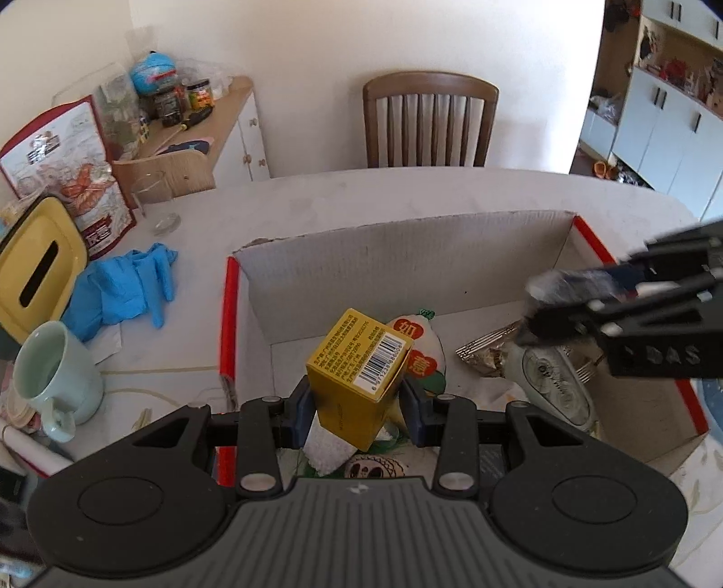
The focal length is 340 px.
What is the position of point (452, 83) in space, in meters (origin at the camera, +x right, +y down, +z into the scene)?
(0.292, -0.676, 0.868)

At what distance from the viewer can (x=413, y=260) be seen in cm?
25.4

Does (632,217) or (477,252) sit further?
(632,217)

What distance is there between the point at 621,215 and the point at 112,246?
80.7cm

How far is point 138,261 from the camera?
32.1 cm

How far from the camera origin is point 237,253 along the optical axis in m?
0.217

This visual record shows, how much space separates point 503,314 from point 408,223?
0.145 m

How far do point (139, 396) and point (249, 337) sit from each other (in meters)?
0.155

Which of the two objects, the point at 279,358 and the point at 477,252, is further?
the point at 279,358

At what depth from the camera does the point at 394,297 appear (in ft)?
0.918

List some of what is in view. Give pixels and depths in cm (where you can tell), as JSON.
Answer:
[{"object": "red snack bag", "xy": [68, 172]}, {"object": "yellow carton", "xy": [356, 362], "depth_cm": 11.3}, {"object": "table", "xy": [406, 203], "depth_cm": 43.0}, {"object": "pale green mug", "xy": [54, 375]}, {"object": "cardboard box", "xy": [406, 253], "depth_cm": 24.8}, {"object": "foil packet", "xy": [488, 353], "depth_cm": 25.8}]

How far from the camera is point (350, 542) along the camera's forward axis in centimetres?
4.5

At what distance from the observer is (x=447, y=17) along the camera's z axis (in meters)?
0.755

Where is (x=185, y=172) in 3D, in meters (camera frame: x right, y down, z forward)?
(-0.276, -0.207, 0.463)

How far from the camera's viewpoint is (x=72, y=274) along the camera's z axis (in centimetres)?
32.2

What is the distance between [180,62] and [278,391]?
1019 millimetres

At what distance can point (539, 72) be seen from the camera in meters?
0.901

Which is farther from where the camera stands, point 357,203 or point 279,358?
point 357,203
